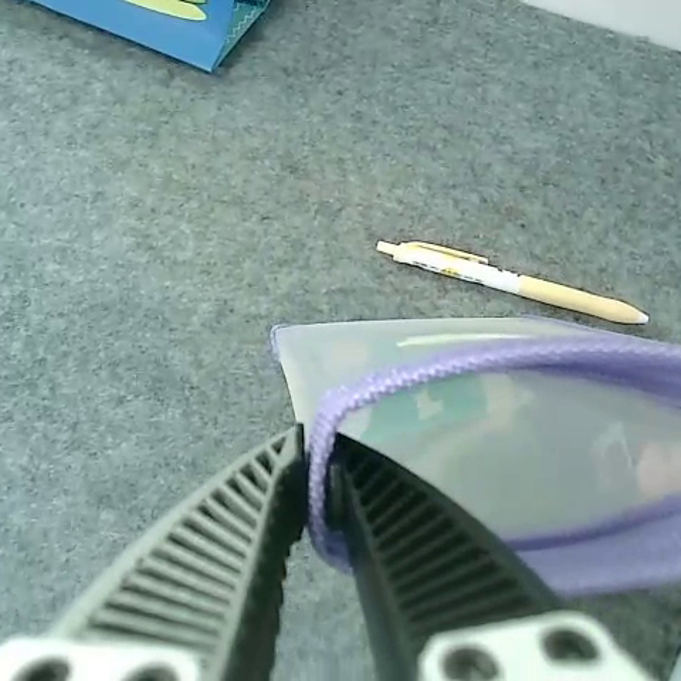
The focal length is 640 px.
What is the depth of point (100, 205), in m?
0.342
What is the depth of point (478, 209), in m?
0.357
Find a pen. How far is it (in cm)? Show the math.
Location: (437, 258)
Opposite edges: (379, 242), (647, 317)
Span in pixels = sqrt((647 - 379)^2 + (317 - 242)^2) = 278 px
Real span: about 14.4 cm
Distance from the camera = focal length * real span / span in pixels = 640 * 14.4 / 278 = 33.2 cm
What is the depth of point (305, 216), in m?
0.348
